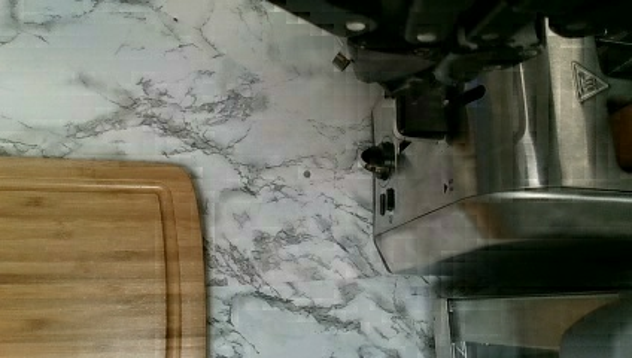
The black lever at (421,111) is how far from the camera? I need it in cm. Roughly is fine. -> 24
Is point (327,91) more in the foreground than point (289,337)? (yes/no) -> no
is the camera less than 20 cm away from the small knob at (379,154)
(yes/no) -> no
